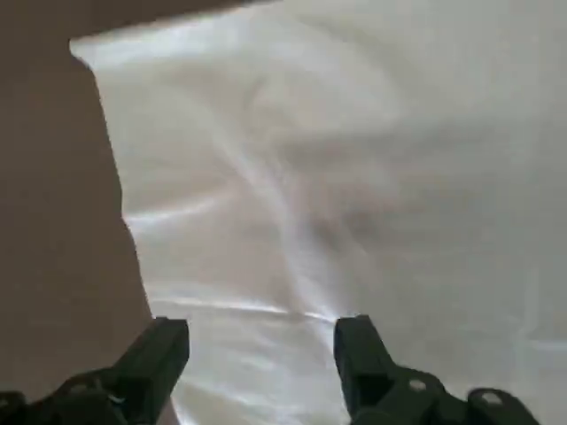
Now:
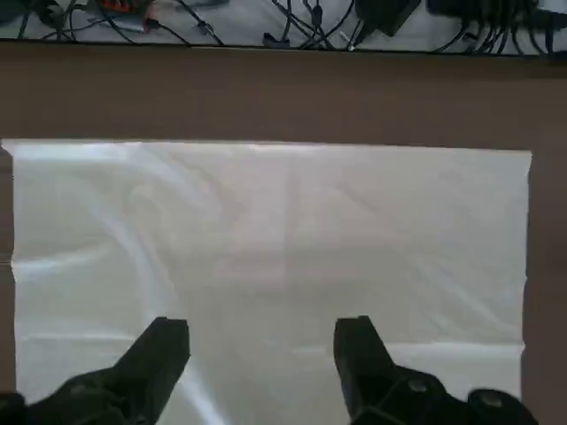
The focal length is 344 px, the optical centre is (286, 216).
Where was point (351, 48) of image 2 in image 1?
out of view
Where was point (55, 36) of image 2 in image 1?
out of view
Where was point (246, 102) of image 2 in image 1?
out of view
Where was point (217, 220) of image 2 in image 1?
[403, 129]
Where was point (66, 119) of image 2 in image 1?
out of view
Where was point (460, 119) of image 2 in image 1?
out of view
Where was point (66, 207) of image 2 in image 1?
[171, 134]
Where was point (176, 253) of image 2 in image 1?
[336, 191]
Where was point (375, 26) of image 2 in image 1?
out of view
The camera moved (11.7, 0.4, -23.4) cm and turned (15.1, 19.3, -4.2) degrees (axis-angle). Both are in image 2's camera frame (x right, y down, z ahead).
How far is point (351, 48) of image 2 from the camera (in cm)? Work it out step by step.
Match in image 1: out of view, so can't triangulate
Depth ≈ 60.7 cm
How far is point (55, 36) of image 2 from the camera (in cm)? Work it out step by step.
Match in image 1: out of view, so can't triangulate
Depth ≈ 57.0 cm
